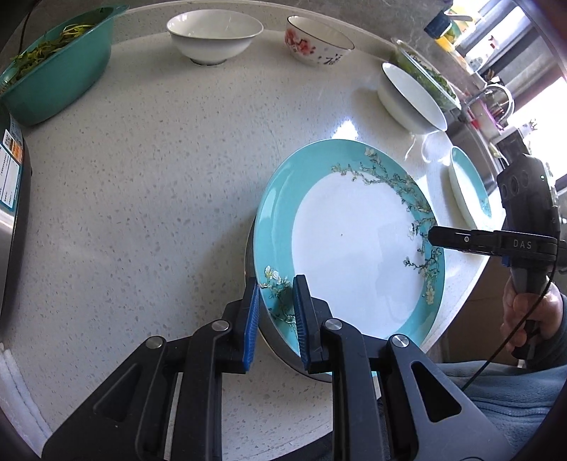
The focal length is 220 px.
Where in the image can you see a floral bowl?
[316,40]

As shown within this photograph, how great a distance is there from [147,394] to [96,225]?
15.7cm

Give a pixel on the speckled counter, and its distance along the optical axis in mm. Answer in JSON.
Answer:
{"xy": [159, 177], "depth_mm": 166}

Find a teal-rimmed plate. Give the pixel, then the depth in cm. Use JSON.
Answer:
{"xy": [347, 244], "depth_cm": 16.1}

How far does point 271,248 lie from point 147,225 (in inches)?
4.11

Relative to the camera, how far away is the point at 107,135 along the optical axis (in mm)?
154

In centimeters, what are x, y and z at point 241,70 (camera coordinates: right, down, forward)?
(-4.9, -21.7, 22.9)

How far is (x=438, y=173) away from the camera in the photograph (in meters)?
0.321

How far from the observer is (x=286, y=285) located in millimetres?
130

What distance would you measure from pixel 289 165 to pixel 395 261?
4.83 inches

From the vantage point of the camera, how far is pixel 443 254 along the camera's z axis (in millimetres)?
175

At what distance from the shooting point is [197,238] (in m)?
0.165

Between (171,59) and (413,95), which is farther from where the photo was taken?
(413,95)

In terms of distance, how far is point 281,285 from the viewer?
0.129 metres

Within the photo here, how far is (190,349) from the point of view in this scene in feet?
0.206

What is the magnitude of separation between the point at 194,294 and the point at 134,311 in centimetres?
5.3

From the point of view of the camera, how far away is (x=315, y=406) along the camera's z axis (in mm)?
152

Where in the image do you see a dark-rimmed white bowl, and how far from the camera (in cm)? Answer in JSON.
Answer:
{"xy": [411, 95], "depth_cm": 31.9}

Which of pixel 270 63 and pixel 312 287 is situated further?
pixel 270 63

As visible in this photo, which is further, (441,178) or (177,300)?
(441,178)

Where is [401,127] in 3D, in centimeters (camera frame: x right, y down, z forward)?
(22.5, -19.2, 31.7)
